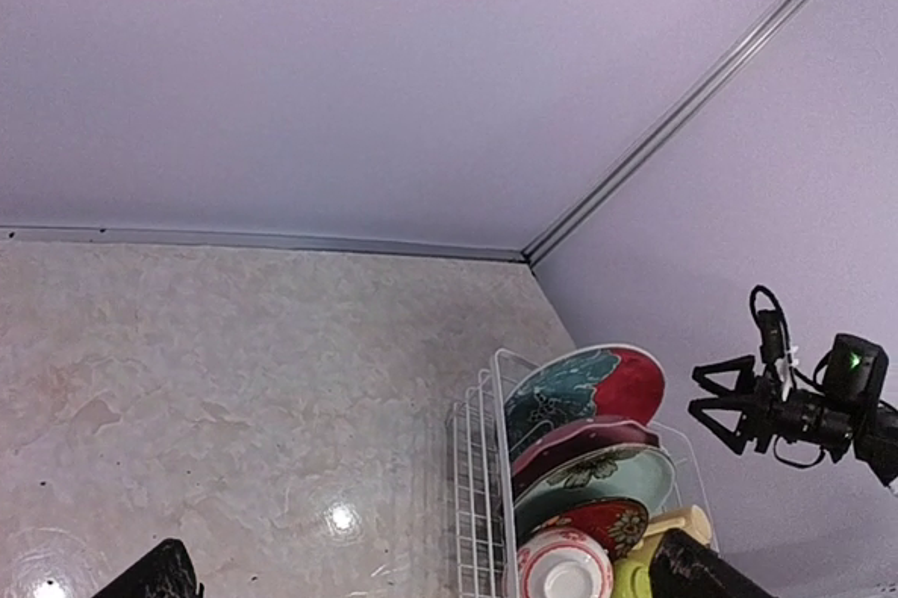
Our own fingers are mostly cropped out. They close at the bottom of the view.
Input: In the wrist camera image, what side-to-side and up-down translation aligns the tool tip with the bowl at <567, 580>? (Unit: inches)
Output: Correction is 5.4 in to the right and 12.8 in down.
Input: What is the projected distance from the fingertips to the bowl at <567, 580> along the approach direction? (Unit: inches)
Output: 8.4 in along the approach axis.
